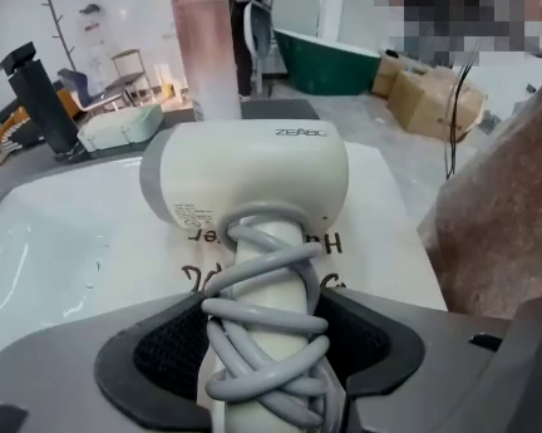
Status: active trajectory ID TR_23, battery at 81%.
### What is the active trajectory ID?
The active trajectory ID is TR_23.

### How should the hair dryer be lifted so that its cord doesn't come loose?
Grip the handle and cord together

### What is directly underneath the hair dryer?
A white sheet with handwriting

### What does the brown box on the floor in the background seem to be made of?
It seems to be made of cardboard.

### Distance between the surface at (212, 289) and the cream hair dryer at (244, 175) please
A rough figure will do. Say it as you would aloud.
six centimetres

